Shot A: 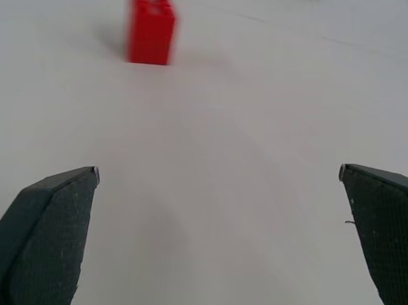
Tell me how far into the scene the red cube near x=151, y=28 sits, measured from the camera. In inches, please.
Estimated at 9.3 in.
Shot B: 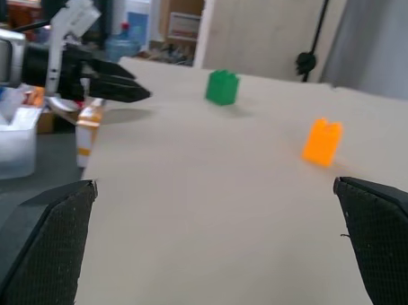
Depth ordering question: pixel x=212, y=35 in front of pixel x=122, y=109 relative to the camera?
nope
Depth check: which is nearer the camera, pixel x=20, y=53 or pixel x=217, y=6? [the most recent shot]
Pixel x=20, y=53 is nearer the lens.
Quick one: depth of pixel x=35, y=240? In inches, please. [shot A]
The camera is 2.5 in from pixel x=35, y=240.
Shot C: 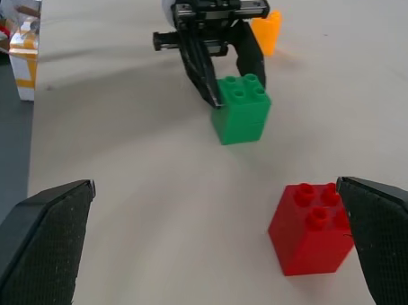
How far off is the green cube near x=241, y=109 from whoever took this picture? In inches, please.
The camera is 9.6 in from the green cube near x=241, y=109.
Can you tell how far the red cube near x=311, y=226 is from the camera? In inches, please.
It's 6.4 in away.
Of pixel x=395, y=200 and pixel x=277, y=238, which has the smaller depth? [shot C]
It's pixel x=395, y=200.
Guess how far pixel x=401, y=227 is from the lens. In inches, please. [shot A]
Estimated at 2.9 in.
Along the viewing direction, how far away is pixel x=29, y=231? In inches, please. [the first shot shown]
Estimated at 2.5 in.
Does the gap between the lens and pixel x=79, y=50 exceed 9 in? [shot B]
yep
